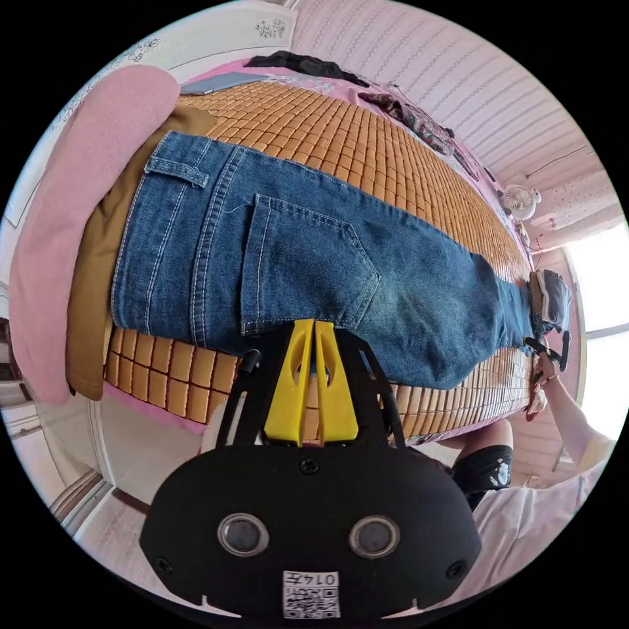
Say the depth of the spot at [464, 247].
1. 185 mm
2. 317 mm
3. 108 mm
2. 317 mm
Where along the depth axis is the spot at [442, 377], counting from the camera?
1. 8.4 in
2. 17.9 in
1. 8.4 in
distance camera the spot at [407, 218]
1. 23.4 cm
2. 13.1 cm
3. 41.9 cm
1. 23.4 cm
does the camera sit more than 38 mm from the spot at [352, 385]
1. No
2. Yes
2. Yes
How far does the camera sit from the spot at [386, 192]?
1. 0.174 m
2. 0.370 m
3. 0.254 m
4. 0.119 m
3. 0.254 m
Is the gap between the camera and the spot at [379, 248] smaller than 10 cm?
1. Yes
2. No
2. No
